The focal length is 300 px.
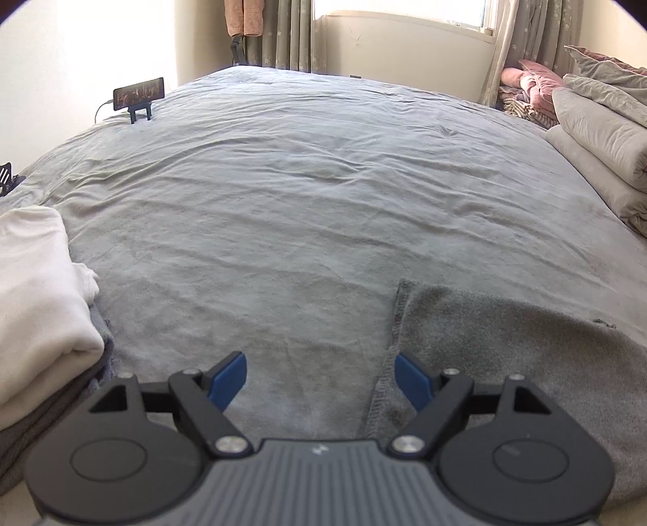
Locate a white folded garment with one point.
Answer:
(37,308)

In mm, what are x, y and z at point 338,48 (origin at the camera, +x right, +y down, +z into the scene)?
(148, -1829, 1817)

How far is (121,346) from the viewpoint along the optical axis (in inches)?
7.59

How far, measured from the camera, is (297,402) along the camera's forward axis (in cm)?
17.4

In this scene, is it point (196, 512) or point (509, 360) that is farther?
point (509, 360)

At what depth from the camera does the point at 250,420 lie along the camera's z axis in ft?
0.54

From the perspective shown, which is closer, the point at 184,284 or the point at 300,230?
the point at 184,284

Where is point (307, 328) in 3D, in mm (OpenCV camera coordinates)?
(-9, 32, 218)

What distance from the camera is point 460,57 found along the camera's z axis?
4.880 ft

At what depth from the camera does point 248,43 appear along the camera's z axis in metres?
1.81

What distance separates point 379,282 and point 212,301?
0.14 meters

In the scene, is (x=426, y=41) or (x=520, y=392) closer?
(x=520, y=392)

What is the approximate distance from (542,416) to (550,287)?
0.28 meters

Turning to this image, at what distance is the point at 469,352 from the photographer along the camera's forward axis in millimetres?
183

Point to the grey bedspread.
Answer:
(307, 211)

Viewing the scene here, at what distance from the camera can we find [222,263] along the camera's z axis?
269 mm

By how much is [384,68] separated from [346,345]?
2.34 m

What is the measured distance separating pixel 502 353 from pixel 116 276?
1.126ft

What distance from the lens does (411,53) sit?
1.63 meters
